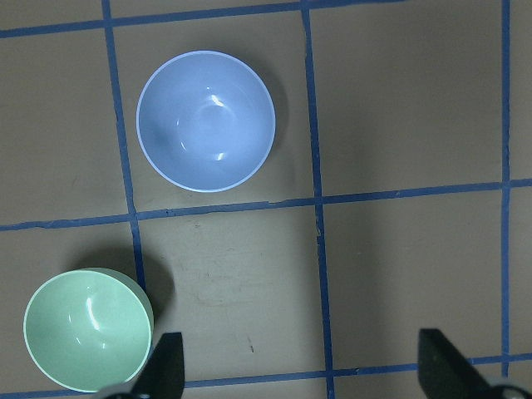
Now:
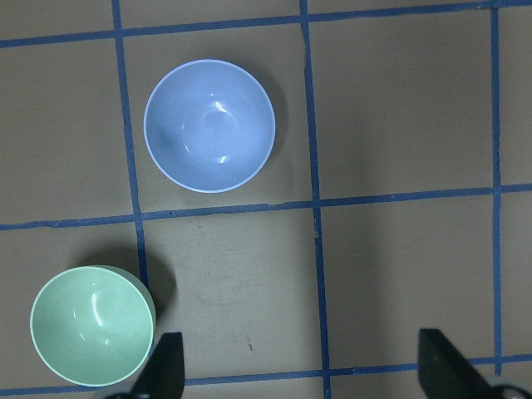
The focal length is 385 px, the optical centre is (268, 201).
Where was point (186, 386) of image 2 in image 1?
[186, 389]
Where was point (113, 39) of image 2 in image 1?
[102, 29]
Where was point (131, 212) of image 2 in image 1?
[126, 211]
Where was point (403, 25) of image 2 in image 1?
[409, 12]
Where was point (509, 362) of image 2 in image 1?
[517, 360]
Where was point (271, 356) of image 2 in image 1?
[273, 357]
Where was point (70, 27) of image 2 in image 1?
[56, 18]
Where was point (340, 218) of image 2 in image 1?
[343, 215]
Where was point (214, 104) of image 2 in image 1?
[211, 98]
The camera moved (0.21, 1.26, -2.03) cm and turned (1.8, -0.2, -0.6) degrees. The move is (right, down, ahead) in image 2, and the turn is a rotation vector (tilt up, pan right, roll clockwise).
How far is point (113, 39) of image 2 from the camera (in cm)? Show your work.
Match in image 1: (102, 29)
Lens distortion: small
Corrected for the turn = (102, 29) rotated by (-1.8, 0.2, 0.6) degrees = (108, 42)
Disparity in x = 108 − 113 = -5 px, too small to triangulate
Depth ≈ 49.8 cm
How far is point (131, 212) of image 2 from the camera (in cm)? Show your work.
Match in image 1: (126, 211)
Lens distortion: small
Corrected for the turn = (126, 211) rotated by (-1.8, 0.2, 0.6) degrees = (127, 222)
Disparity in y = 222 − 212 = 10 px
Pixels from centre = 222 − 201 = 21 px
Depth = (focal length × move down − pixels from centre × move ahead) ÷ disparity = (385 × 1.26 − 21 × (-2.03)) ÷ 10 = (485.1 − (-42.63)) ÷ 10 = 527.73 ÷ 10 = 52.8 cm
